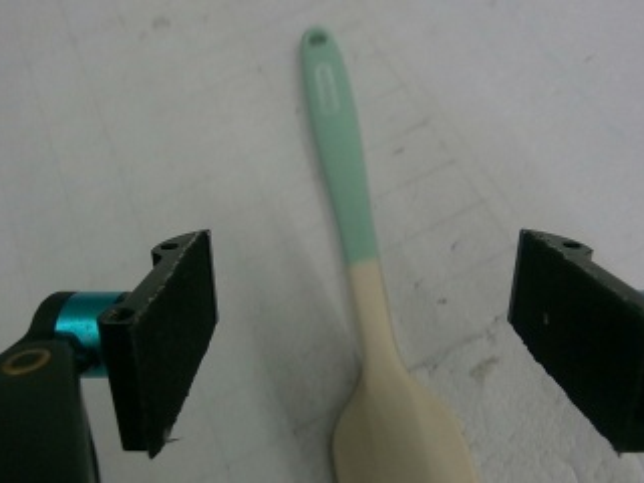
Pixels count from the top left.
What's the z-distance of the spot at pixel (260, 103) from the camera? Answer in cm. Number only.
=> 18.0
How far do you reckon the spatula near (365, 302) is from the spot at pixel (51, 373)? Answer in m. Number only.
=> 0.103
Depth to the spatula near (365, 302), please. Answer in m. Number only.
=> 0.149
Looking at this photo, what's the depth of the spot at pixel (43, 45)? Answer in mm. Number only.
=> 201
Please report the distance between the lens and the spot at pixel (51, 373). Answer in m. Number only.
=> 0.060
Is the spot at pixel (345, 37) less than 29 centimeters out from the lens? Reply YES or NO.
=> YES
